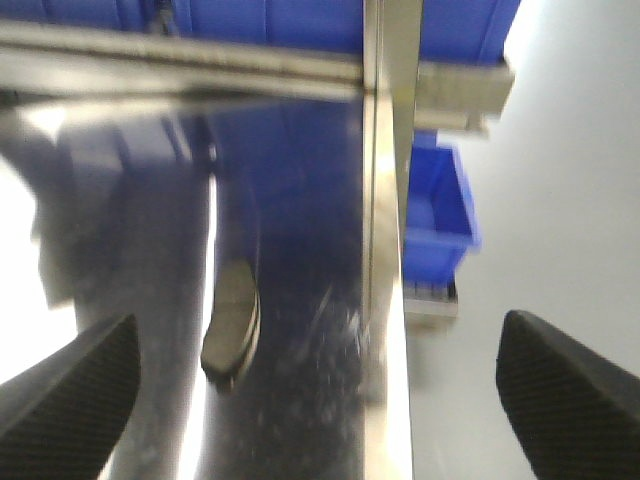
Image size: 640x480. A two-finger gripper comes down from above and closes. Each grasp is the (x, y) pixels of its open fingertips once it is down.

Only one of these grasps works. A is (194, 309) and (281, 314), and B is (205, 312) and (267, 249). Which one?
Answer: A

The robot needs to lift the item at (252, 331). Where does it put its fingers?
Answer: [[199, 314], [274, 312]]

